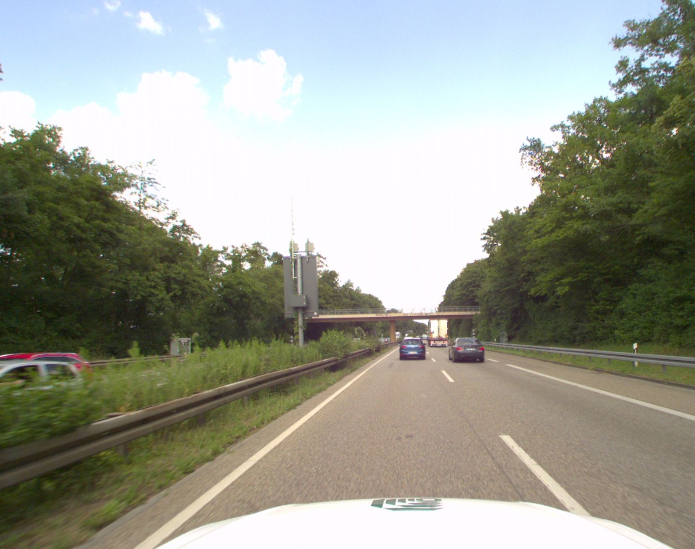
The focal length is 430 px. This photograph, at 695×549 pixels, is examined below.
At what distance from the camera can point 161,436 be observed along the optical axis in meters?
6.36

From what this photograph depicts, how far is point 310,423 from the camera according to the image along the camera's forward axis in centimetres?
754

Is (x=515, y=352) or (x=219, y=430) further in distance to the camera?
(x=515, y=352)

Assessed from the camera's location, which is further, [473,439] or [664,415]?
[664,415]

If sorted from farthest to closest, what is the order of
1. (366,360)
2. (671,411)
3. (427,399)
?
(366,360)
(427,399)
(671,411)

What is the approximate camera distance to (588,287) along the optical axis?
2571 centimetres

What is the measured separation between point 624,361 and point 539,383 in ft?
27.3

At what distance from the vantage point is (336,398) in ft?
35.1

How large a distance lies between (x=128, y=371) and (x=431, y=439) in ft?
13.9

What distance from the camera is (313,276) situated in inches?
678

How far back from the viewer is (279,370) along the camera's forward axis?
36.5 feet

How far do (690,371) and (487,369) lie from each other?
773cm

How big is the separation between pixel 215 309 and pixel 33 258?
17.2 metres

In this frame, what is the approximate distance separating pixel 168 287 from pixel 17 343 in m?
13.5

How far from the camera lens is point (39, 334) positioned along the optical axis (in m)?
26.3

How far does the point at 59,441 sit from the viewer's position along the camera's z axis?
12.5ft

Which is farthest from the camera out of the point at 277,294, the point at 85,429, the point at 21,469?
the point at 277,294

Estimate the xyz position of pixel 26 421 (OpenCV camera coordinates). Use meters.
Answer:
(-2.49, 1.16, 3.60)

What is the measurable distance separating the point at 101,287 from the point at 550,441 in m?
29.6

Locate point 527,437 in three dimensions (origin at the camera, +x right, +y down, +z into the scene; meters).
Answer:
(2.69, 2.38, 5.88)

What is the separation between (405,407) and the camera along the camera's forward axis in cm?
897

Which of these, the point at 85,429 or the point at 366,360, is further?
the point at 366,360

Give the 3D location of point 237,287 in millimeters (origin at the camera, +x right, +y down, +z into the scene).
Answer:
(-10591, 1455, 44494)
